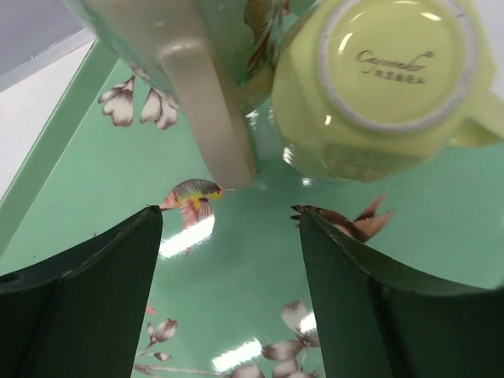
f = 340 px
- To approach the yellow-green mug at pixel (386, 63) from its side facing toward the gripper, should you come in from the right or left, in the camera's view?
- left
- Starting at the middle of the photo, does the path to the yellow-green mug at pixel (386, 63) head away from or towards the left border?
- away from
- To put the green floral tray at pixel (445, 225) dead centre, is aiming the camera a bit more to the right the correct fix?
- yes
